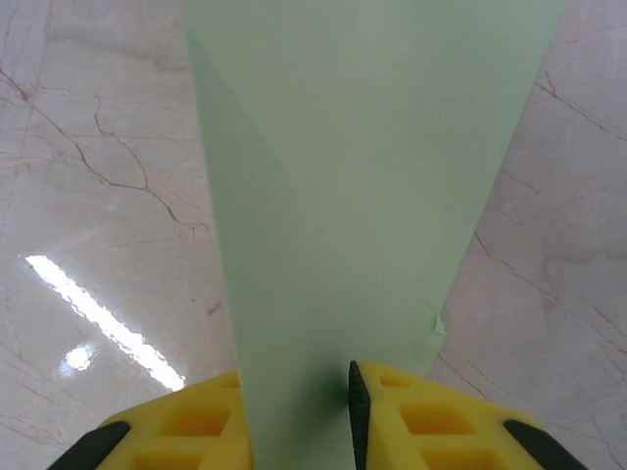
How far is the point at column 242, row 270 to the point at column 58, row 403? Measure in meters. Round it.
0.06 m.
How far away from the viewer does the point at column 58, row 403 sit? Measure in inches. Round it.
4 in.
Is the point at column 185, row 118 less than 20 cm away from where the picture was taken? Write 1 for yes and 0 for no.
1
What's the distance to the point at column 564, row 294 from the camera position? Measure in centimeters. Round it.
11 cm.
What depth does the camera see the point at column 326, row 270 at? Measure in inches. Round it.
4 in.
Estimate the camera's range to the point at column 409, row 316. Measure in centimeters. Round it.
11 cm.
